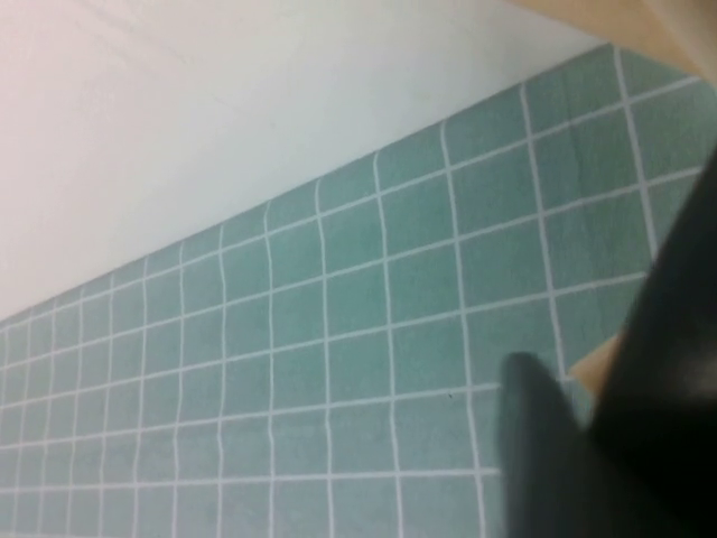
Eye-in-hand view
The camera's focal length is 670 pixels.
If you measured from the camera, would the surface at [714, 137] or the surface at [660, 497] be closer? surface at [660, 497]
